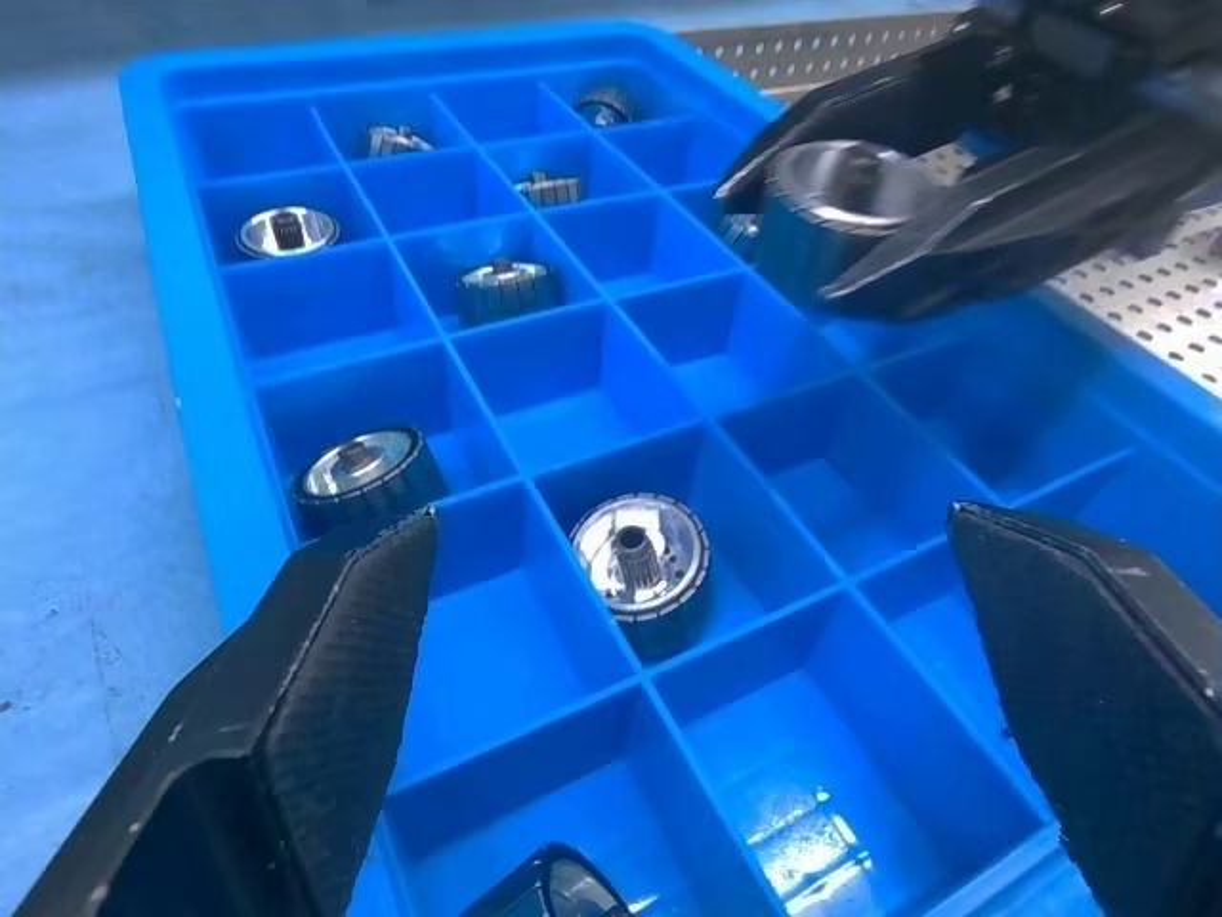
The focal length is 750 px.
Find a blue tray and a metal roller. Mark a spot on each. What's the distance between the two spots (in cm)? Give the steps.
Blue tray: pixel (821, 763), depth: about 17.4 cm
Metal roller: pixel (837, 195), depth: about 17.2 cm
Difference in the image plane: about 13.2 cm
Depth difference = 17.4 - 17.2 = 0.2 cm
Straight-line distance = sqrt(difference in the image plane^2 + depth difference^2) = sqrt(13.2^2 + 0.2^2) = 13.2 cm
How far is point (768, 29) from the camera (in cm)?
46.1
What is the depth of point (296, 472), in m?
0.212
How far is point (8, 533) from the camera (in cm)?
20.3
